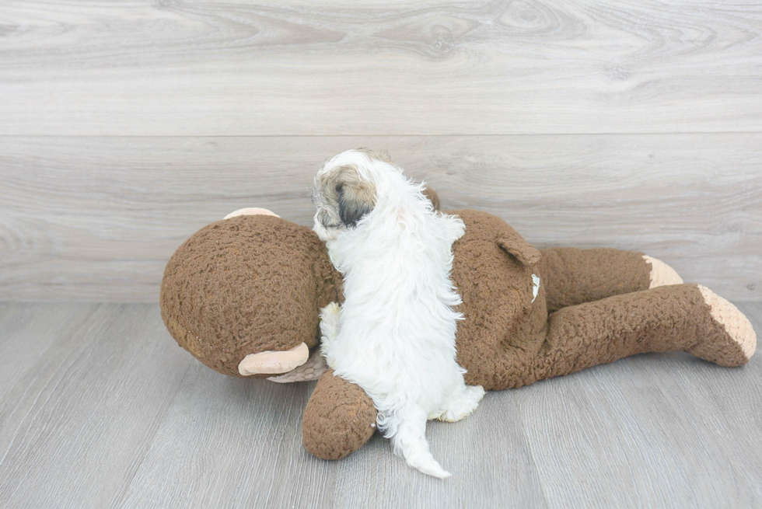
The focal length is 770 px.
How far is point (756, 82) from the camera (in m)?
0.778
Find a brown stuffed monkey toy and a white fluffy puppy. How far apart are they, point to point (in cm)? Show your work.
Brown stuffed monkey toy: at (501, 308), depth ≈ 68.3 cm
White fluffy puppy: at (393, 298), depth ≈ 63.5 cm
Difference across the image ≈ 9.7 cm
Depth difference = 68.3 - 63.5 = 4.8 cm
Distance = √(difference across the image² + depth difference²) = √(9.7² + 4.8²) = 10.8 cm
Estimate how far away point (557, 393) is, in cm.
70.2
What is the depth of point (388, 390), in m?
0.626
